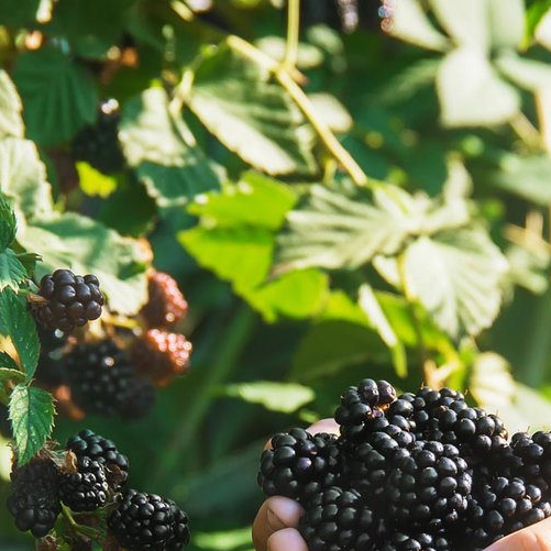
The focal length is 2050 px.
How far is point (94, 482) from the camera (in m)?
0.55
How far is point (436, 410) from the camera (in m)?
0.56
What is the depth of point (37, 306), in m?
0.55
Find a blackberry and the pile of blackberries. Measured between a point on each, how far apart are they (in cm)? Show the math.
Blackberry: pixel (503, 509), depth: about 54.3 cm
Pile of blackberries: pixel (419, 485), depth: about 53.3 cm
Gap in the image plane: about 2.3 cm
Depth gap = 54.3 - 53.3 = 1.0 cm
Total distance = sqrt(gap in the image plane^2 + depth gap^2) = sqrt(2.3^2 + 1.0^2) = 2.5 cm
